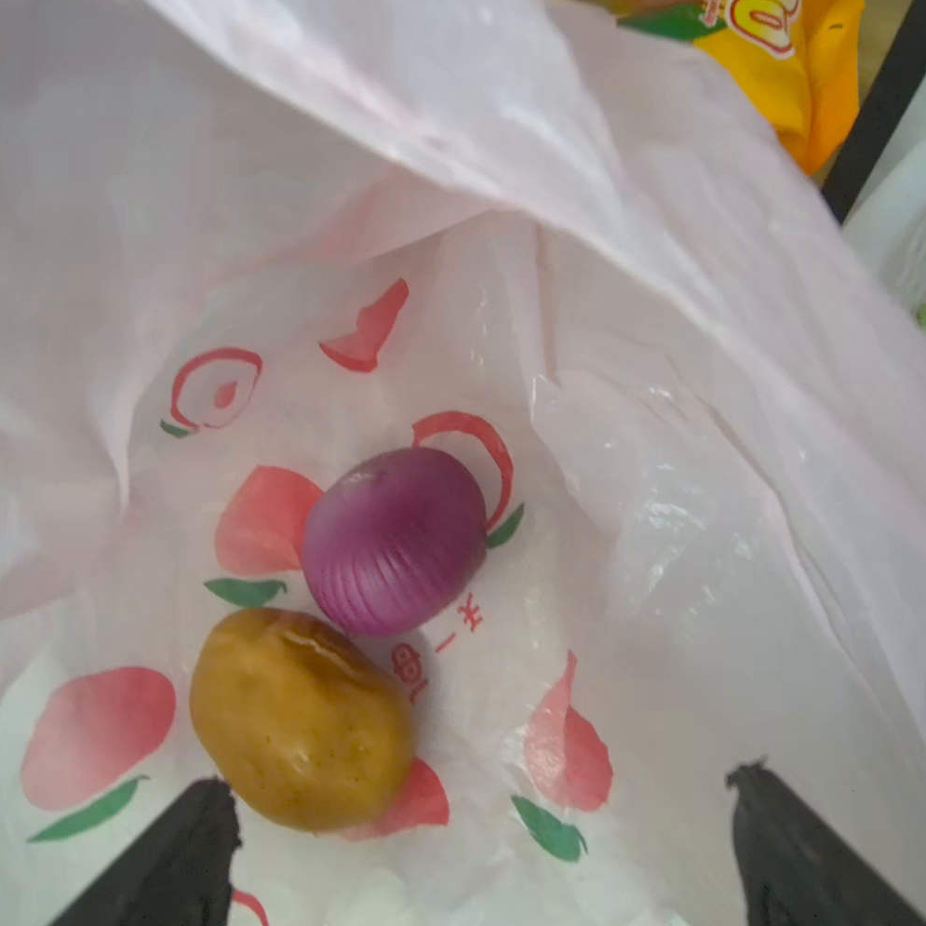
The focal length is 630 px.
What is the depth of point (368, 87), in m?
0.064
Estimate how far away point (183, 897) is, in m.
0.080
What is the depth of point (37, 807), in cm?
26.7
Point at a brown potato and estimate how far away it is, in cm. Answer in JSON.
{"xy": [301, 719], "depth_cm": 22.0}
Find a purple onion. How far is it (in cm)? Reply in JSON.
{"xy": [395, 550], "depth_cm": 22.4}
